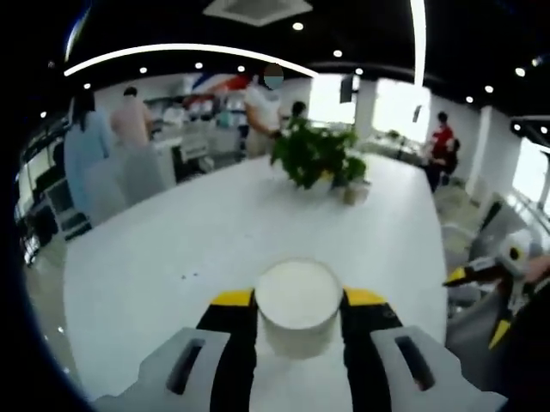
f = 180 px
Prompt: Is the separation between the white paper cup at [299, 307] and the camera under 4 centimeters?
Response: no

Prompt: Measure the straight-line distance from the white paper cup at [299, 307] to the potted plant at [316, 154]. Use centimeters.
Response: Best guess: 55.4 centimeters.

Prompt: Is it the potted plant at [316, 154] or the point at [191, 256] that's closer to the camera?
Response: The point at [191, 256] is closer to the camera.

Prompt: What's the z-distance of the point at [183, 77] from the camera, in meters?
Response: 3.217 meters from the camera.

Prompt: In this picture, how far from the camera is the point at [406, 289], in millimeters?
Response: I'd estimate 365 millimeters.

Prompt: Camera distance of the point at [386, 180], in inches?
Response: Close to 40.9 inches.

